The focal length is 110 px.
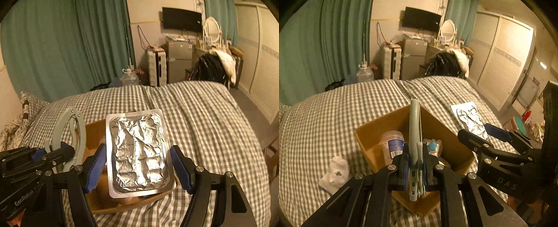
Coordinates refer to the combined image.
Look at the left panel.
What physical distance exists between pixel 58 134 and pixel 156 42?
2.184 meters

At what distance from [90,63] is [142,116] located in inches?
93.97

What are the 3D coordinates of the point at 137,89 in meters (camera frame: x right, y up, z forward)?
(-0.012, 0.122, 0.570)

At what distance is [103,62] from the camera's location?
6.897 feet

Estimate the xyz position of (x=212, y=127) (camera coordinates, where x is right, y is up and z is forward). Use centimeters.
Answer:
(26.2, -4.9, 33.9)

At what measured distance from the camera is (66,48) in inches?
51.14

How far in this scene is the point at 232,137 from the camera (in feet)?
0.943

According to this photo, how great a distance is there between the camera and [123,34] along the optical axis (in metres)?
1.725

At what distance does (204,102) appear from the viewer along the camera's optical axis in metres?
0.429

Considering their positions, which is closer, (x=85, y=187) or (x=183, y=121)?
(x=85, y=187)

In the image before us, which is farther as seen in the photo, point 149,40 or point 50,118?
point 149,40

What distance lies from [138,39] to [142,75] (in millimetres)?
748

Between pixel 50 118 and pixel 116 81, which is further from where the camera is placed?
pixel 116 81

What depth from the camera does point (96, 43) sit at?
5.878 ft

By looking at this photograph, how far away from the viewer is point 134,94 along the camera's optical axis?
0.534 metres

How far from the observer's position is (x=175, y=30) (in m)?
1.591

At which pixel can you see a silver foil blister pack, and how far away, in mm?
[137,154], 117 mm

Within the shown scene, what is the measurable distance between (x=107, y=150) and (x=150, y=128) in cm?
5.7
